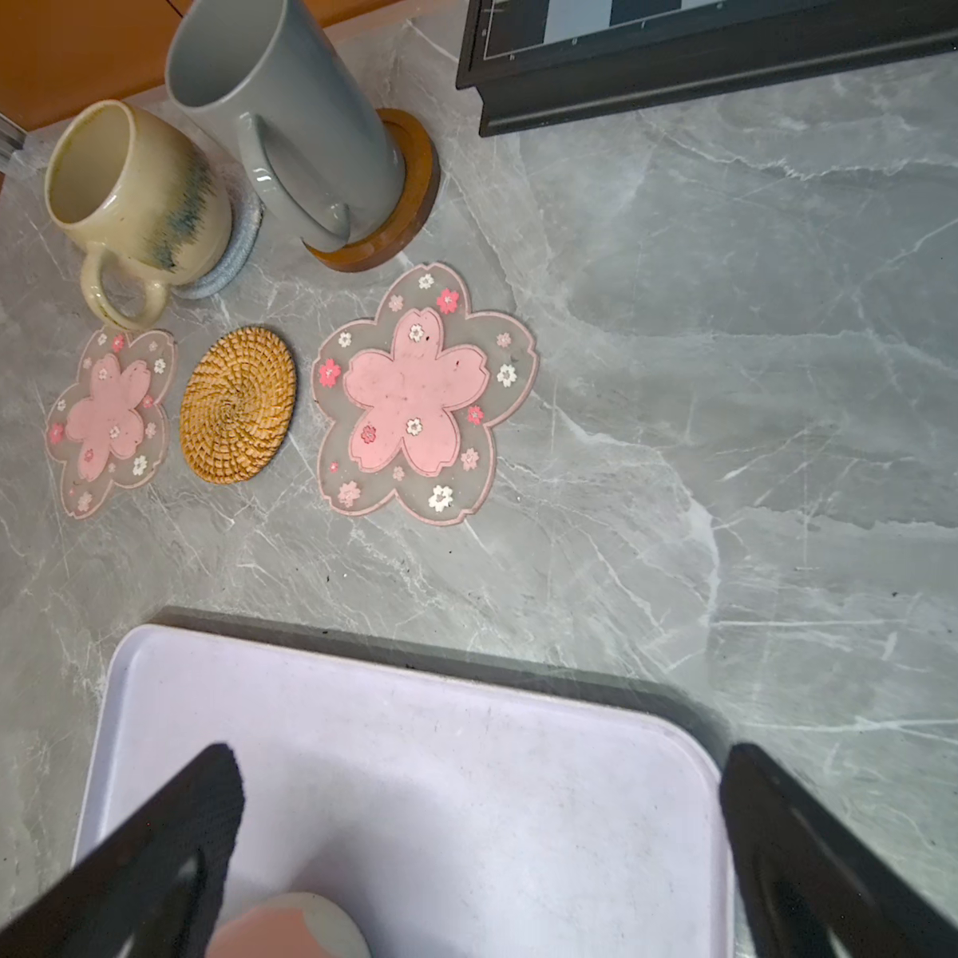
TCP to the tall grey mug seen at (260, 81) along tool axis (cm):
23.7
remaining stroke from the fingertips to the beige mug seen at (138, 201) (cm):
30.5
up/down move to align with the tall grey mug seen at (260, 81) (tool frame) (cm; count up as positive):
12.6
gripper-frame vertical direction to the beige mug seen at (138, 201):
up
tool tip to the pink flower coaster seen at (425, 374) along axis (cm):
25.2
